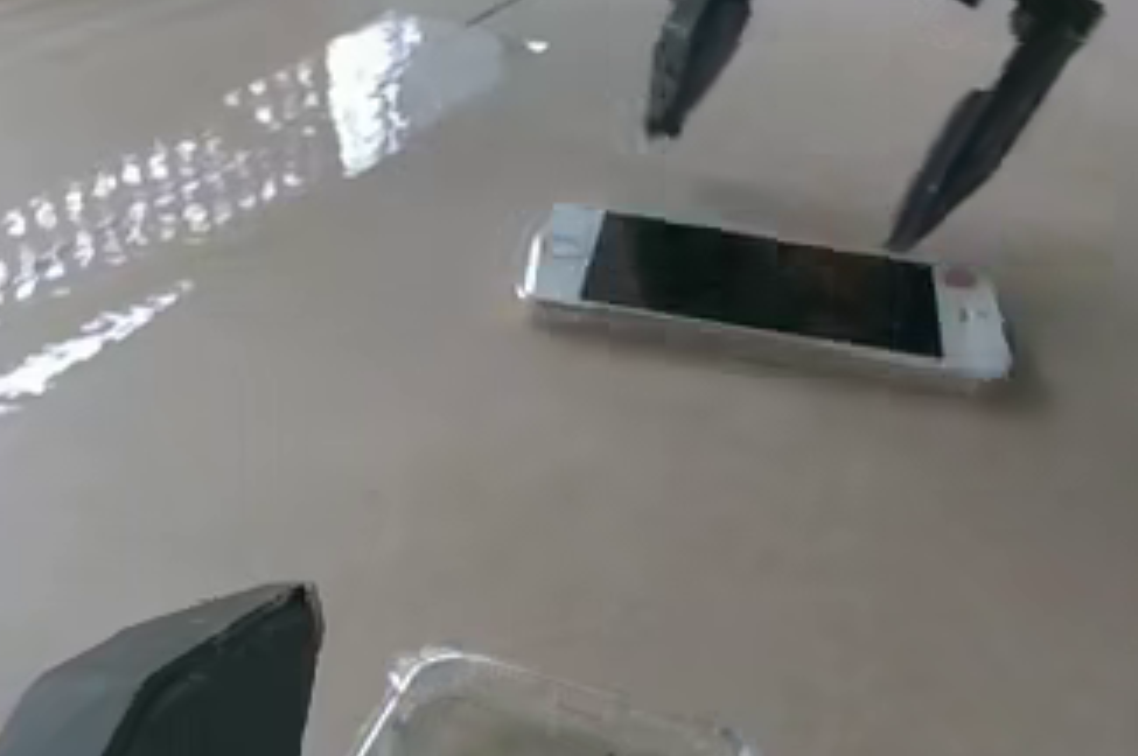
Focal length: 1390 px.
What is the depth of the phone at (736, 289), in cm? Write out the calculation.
True size ≈ 11.9 cm
Edge pixels: (527, 255), (1011, 336)
Size in pixels = sqrt((1011 - 527)^2 + (336 - 255)^2) = 491 px
Depth = focal length * true size / size in pixels = 1390 * 11.9 / 491 = 33.7 cm
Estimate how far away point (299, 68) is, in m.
0.430
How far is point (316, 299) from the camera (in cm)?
31.6
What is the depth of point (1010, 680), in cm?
24.5
